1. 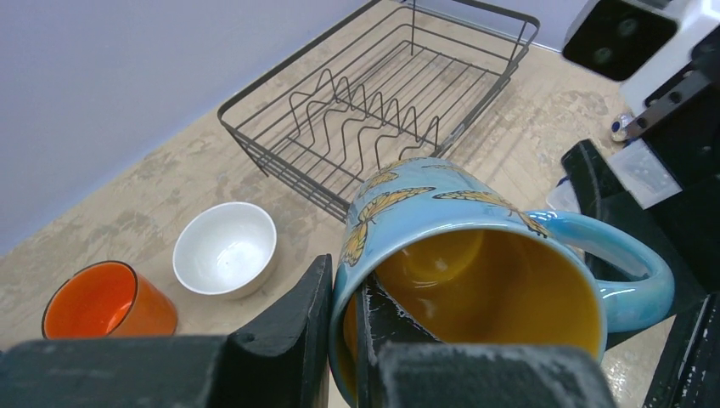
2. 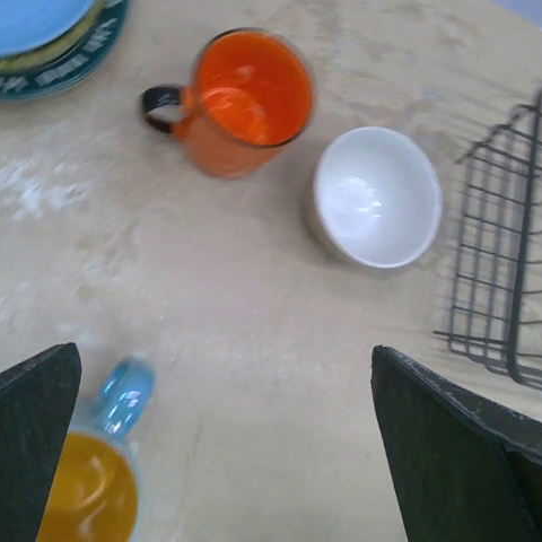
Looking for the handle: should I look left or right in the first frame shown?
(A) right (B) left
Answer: (A)
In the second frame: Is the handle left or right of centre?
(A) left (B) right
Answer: (A)
